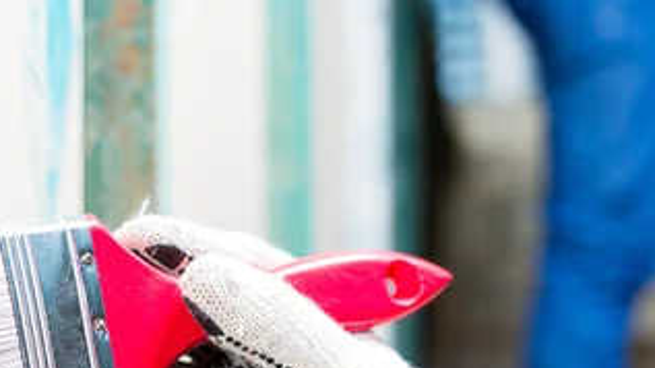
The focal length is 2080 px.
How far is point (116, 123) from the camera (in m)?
0.88
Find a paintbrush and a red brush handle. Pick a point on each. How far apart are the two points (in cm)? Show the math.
Paintbrush: pixel (36, 340), depth ~ 69.2 cm
Red brush handle: pixel (178, 331), depth ~ 73.0 cm
Offset in the image plane ~ 4.9 cm
Depth offset = 73.0 - 69.2 = 3.8 cm
Distance = sqrt(offset in the image plane**2 + depth offset**2) = sqrt(4.9**2 + 3.8**2) = 6.2 cm
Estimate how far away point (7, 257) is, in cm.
68.8
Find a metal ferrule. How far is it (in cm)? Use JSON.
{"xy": [63, 338], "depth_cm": 69.8}
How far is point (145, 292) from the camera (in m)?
0.72
